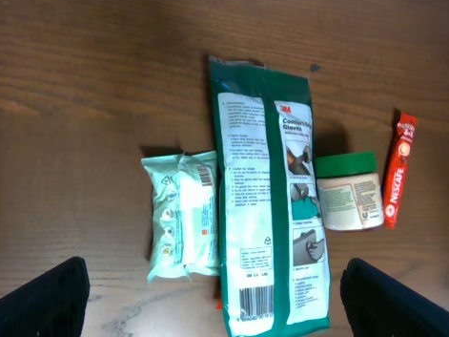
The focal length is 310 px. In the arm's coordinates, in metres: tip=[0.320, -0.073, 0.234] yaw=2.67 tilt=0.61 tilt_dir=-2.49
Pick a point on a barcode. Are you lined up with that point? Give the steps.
Barcode: at (255, 297)
Spot straight below the gripper: (145, 217)
Offset right in the image ~ 0.101 m
Offset up in the image ~ -0.072 m
Image right, in the arm's axes = (cos(yaw), sin(yaw)) = (cos(2.67), sin(2.67)) = (-0.891, 0.454)
Image up, in the arm's axes = (-sin(yaw), cos(yaw)) = (-0.454, -0.891)
Move = offset right * image right + offset up * image up = 0.101 * (-0.891, 0.454) + (-0.072) * (-0.454, -0.891) = (-0.057, 0.110) m
New position = tip + move = (0.320, -0.073) + (-0.057, 0.110) = (0.263, 0.037) m
Length of the move = sqrt((-0.057)**2 + 0.110**2) = 0.124 m
Lined up (within 0.02 m)? 0.124 >= 0.02, so no
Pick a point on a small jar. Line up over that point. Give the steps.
Small jar: at (347, 175)
Spot straight below the gripper: (145, 217)
Offset right in the image ~ 0.202 m
Offset up in the image ~ 0.046 m
Image right, in the arm's axes = (cos(yaw), sin(yaw)) = (cos(2.67), sin(2.67)) = (-0.891, 0.454)
Image up, in the arm's axes = (-sin(yaw), cos(yaw)) = (-0.454, -0.891)
Move = offset right * image right + offset up * image up = 0.202 * (-0.891, 0.454) + 0.046 * (-0.454, -0.891) = (-0.201, 0.051) m
New position = tip + move = (0.320, -0.073) + (-0.201, 0.051) = (0.119, -0.022) m
Length of the move = sqrt((-0.201)**2 + 0.051**2) = 0.207 m
Lined up before moving (within 0.02 m)? 0.207 >= 0.02, so no
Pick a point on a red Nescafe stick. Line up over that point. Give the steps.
Red Nescafe stick: at (406, 126)
Spot straight below the gripper: (145, 217)
Offset right in the image ~ 0.340 m
Offset up in the image ~ 0.117 m
Image right, in the arm's axes = (cos(yaw), sin(yaw)) = (cos(2.67), sin(2.67)) = (-0.891, 0.454)
Image up, in the arm's axes = (-sin(yaw), cos(yaw)) = (-0.454, -0.891)
Move = offset right * image right + offset up * image up = 0.340 * (-0.891, 0.454) + 0.117 * (-0.454, -0.891) = (-0.356, 0.050) m
New position = tip + move = (0.320, -0.073) + (-0.356, 0.050) = (-0.036, -0.023) m
Length of the move = sqrt((-0.356)**2 + 0.050**2) = 0.359 m
Lined up before moving (within 0.02 m)? 0.359 >= 0.02, so no
